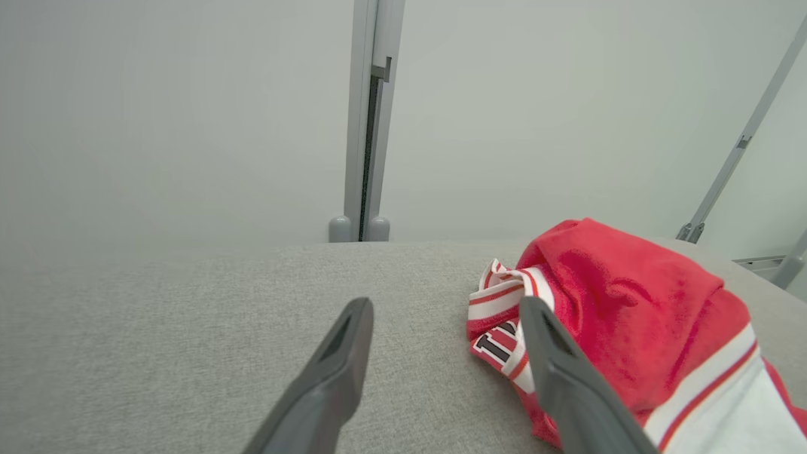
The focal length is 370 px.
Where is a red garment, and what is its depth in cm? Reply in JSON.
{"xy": [653, 318], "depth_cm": 17.8}
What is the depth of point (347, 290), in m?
0.28
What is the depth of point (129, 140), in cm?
48.8
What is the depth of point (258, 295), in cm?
25.1
